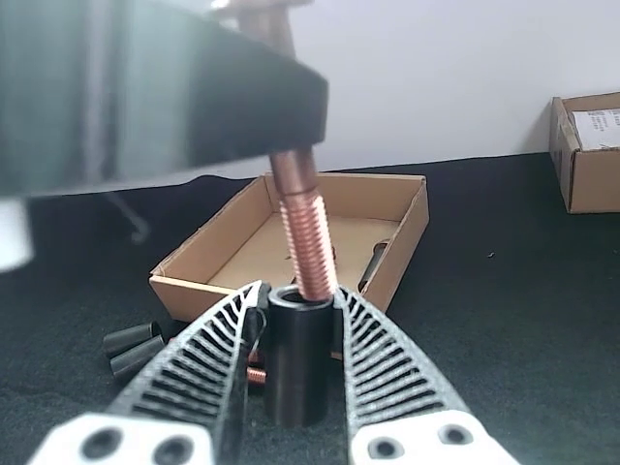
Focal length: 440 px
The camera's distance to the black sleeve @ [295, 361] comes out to 5 in.
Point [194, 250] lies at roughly 13 in from the camera.
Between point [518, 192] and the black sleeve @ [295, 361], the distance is 13 in.
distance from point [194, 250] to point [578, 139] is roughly 12 in
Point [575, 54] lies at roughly 14 in from the camera.
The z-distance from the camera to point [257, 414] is 10 in.
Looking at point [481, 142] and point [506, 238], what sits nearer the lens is point [506, 238].
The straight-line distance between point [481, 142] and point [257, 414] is 13 in.
